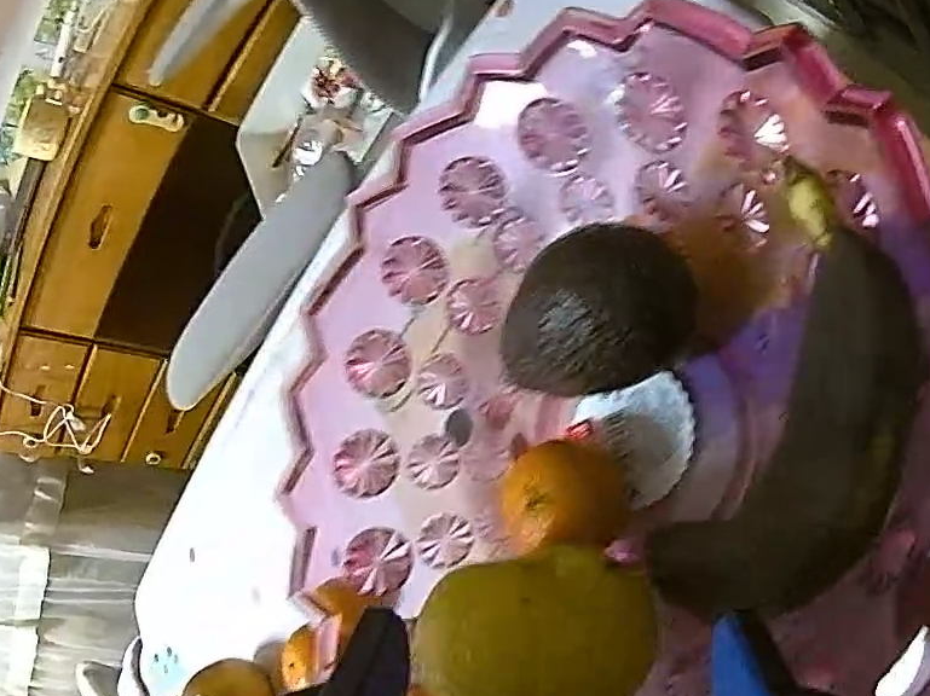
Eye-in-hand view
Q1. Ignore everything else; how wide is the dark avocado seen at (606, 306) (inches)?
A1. 2.5 inches.

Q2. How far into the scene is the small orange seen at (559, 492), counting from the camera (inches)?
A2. 9.7 inches.

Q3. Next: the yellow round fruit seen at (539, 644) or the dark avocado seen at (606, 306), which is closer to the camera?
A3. The yellow round fruit.

